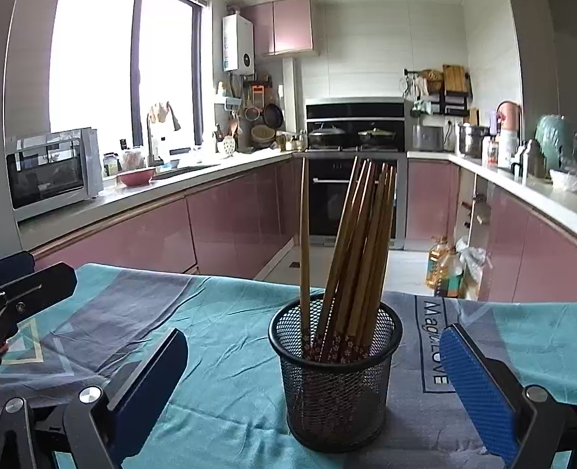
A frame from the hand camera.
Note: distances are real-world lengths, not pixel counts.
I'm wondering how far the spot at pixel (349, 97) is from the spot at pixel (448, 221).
Roughly 55 inches in a straight line.
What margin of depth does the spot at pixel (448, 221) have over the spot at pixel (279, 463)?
By about 80 inches.
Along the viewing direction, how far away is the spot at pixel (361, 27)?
95 inches from the camera.
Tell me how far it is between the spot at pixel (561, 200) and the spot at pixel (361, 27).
Estimated: 104 inches.
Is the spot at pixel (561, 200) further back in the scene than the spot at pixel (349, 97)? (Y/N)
N
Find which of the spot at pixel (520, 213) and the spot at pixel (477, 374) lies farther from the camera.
The spot at pixel (520, 213) is further.
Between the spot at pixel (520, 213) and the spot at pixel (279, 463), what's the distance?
approx 40 inches
